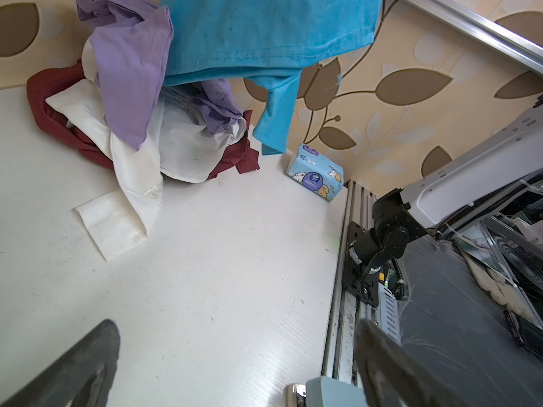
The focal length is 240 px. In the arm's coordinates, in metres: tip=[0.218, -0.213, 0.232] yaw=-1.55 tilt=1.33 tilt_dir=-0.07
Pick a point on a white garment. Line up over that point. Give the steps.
White garment: at (186, 144)
Going straight down, the gripper lands: below the image
Offset right in the image ≈ -0.043 m
Offset up in the image ≈ 0.340 m
Image right, in the arm's axes = (cos(yaw), sin(yaw)) = (cos(-1.55), sin(-1.55)) = (0.021, -1.000)
Image up, in the arm's axes = (-sin(yaw), cos(yaw)) = (1.000, 0.021)
Move = offset right * image right + offset up * image up = -0.043 * (0.021, -1.000) + 0.340 * (1.000, 0.021) = (0.339, 0.050) m
New position = tip + move = (0.218, -0.213) + (0.339, 0.050) = (0.557, -0.163) m
Length of the move = sqrt(0.339^2 + 0.050^2) = 0.343 m
Lined up before the move (within 0.02 m)? 0.343 >= 0.02, so no
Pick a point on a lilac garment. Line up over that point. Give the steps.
Lilac garment: at (134, 71)
Going straight down, the gripper lands: below the image
Offset right in the image ≈ -0.135 m
Offset up in the image ≈ 0.336 m
Image right, in the arm's axes = (cos(yaw), sin(yaw)) = (cos(-1.55), sin(-1.55)) = (0.021, -1.000)
Image up, in the arm's axes = (-sin(yaw), cos(yaw)) = (1.000, 0.021)
Move = offset right * image right + offset up * image up = -0.135 * (0.021, -1.000) + 0.336 * (1.000, 0.021) = (0.333, 0.142) m
New position = tip + move = (0.218, -0.213) + (0.333, 0.142) = (0.551, -0.071) m
Length of the move = sqrt(0.333^2 + 0.142^2) = 0.362 m
Lined up before the move (within 0.02 m)? 0.362 >= 0.02, so no
